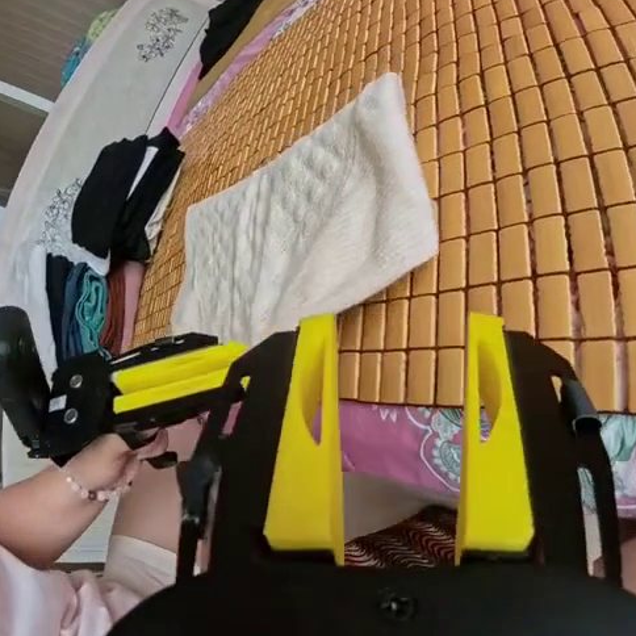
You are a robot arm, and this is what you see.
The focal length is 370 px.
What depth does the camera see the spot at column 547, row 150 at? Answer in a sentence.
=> It's about 0.191 m away.
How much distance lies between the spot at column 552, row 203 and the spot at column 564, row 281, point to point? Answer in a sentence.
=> They're about 0.052 m apart.
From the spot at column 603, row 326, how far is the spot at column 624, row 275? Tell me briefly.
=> Around 0.030 m.
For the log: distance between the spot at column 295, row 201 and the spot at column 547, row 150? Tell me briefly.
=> About 0.271 m.
